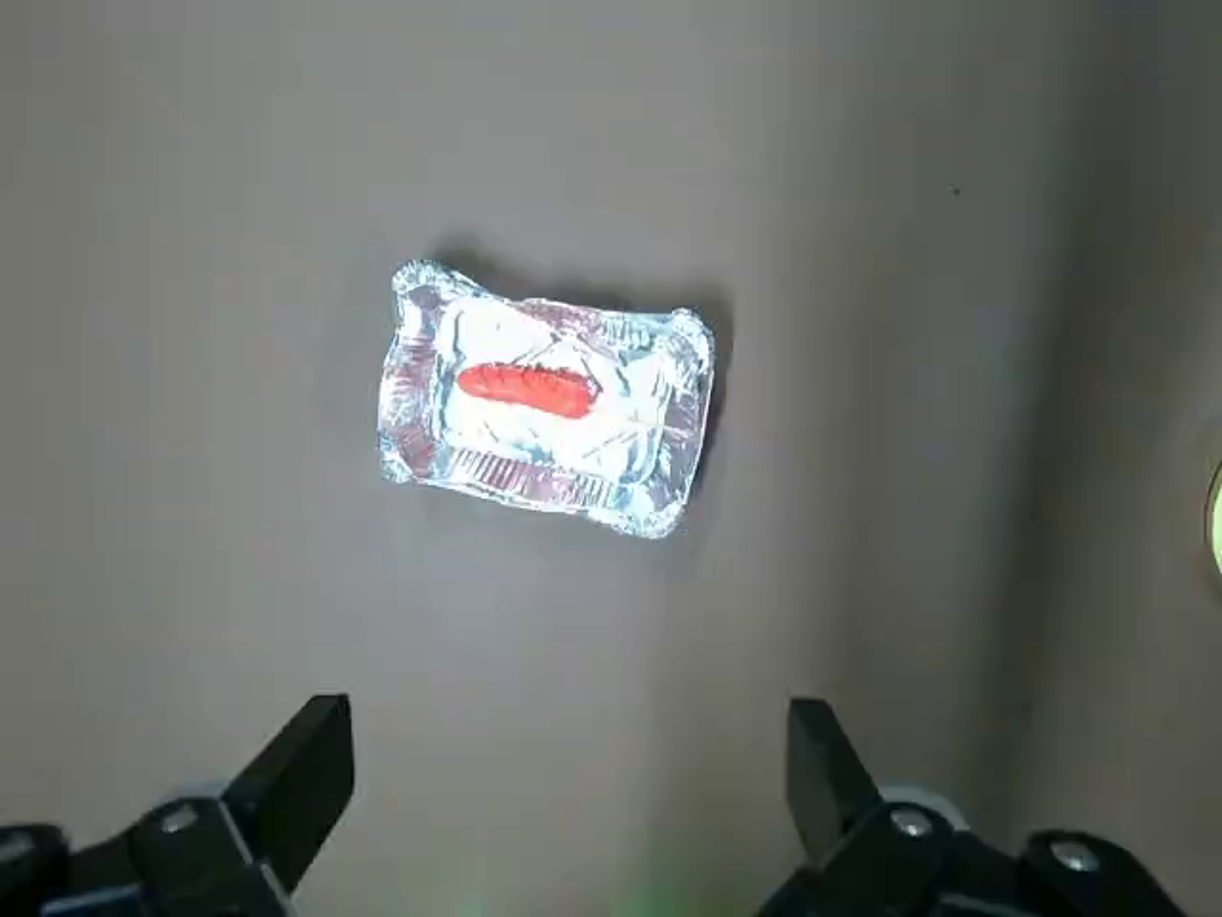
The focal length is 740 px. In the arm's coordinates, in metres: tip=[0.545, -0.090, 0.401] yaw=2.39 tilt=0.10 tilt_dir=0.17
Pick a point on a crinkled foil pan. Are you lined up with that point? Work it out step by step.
Crinkled foil pan: pixel (673, 446)
Going straight down, the gripper lands at: (644, 429)
Gap right in the image: about 0.021 m
Gap up in the image: about -0.011 m
Image right, in the arm's axes = (cos(yaw), sin(yaw)) = (cos(2.39), sin(2.39)) = (-0.731, 0.683)
Image up, in the arm's axes = (-sin(yaw), cos(yaw)) = (-0.683, -0.731)
Move = gap right * image right + gap up * image up = 0.021 * (-0.731, 0.683) + (-0.011) * (-0.683, -0.731) = (-0.008, 0.022) m
Goal = tip + move = (0.545, -0.090) + (-0.008, 0.022) = (0.537, -0.068) m
Length of the move = sqrt((-0.008)^2 + 0.022^2) = 0.023 m
Lined up (within 0.02 m)? 0.023 >= 0.02, so no
